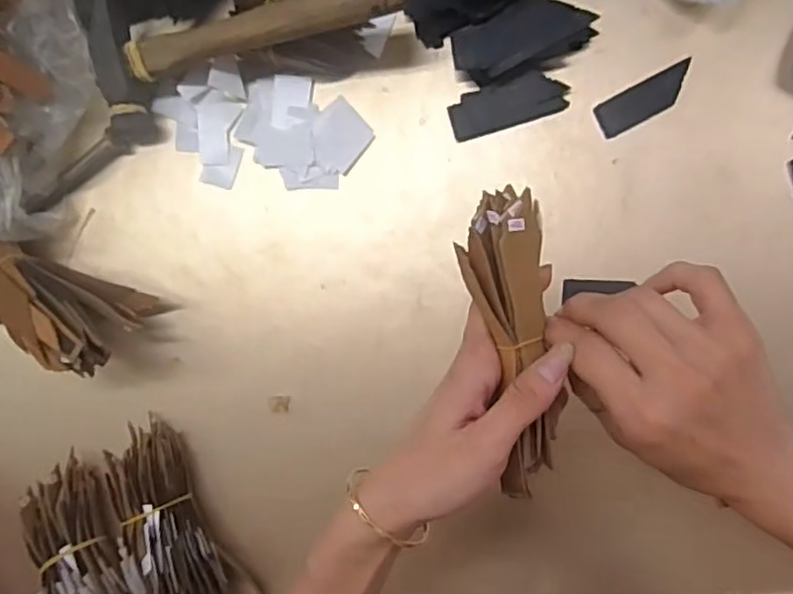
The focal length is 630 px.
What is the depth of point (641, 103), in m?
0.406
